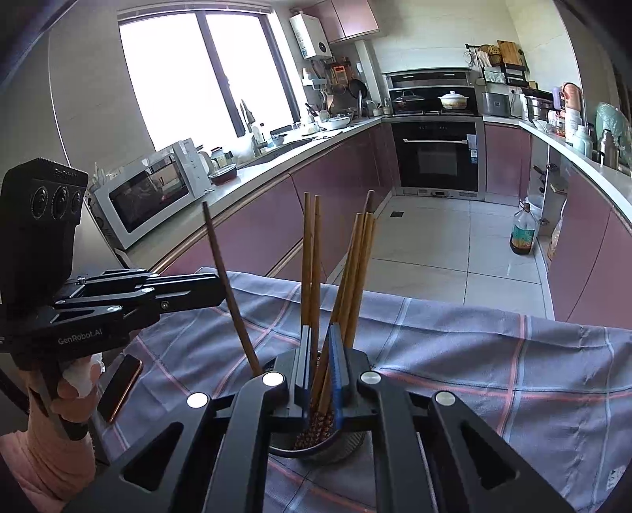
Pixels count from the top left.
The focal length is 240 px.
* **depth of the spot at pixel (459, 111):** 1494 millimetres
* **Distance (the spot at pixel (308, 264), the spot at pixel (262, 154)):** 1543 millimetres
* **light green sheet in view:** No
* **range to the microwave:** 670 millimetres
